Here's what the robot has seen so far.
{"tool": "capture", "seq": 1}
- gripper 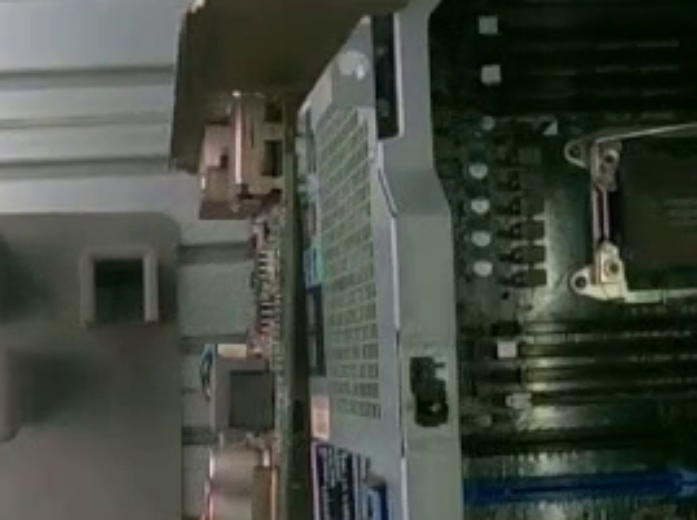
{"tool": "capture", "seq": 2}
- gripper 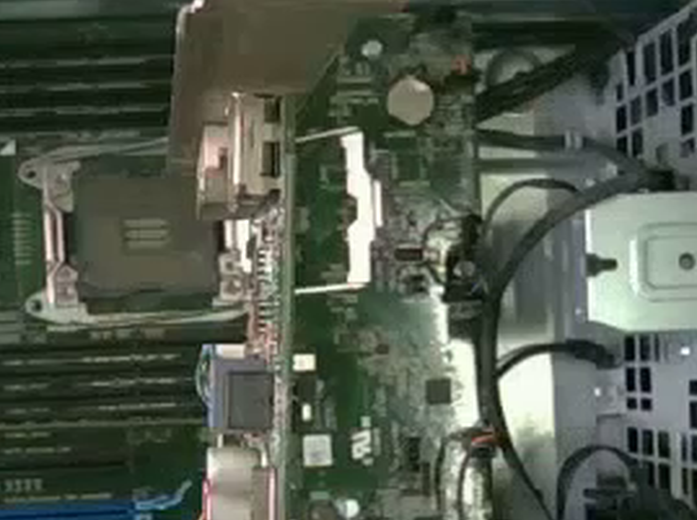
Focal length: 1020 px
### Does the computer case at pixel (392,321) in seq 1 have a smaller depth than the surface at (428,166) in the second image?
yes

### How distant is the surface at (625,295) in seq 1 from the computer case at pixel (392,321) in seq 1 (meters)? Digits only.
0.197

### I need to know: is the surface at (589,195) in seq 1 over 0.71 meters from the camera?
no

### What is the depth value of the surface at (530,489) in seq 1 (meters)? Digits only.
0.444

